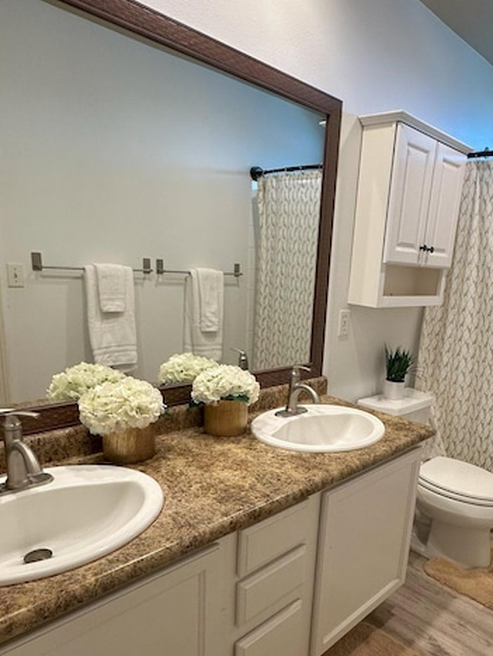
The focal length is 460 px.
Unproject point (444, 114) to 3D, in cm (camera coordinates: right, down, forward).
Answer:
(98, -102, 226)

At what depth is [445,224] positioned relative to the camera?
2076 millimetres

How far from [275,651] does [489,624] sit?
3.38 feet

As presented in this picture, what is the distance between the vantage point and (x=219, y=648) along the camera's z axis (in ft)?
3.44

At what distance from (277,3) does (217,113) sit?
0.42m

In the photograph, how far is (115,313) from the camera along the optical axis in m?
1.38

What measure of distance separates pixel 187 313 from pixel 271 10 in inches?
38.6

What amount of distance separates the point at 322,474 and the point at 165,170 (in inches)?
37.4

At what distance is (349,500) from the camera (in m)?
1.29

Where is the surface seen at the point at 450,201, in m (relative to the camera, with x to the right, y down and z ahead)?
(0.94, -0.57, 2.07)

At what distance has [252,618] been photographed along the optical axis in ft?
3.61

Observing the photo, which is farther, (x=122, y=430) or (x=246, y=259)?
(x=246, y=259)

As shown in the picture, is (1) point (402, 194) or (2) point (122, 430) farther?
(1) point (402, 194)

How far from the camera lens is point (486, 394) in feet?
7.32

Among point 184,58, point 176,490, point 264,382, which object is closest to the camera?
point 176,490

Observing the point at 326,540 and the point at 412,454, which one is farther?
the point at 412,454

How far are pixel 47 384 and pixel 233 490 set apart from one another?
56cm

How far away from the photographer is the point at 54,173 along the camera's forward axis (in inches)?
49.7

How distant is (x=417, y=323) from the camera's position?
2401mm

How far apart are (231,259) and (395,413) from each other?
1023 mm

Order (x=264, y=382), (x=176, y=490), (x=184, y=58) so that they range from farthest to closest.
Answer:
1. (x=264, y=382)
2. (x=184, y=58)
3. (x=176, y=490)

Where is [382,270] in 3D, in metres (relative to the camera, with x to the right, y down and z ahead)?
(0.56, -0.22, 1.84)

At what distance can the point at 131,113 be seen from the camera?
1367mm
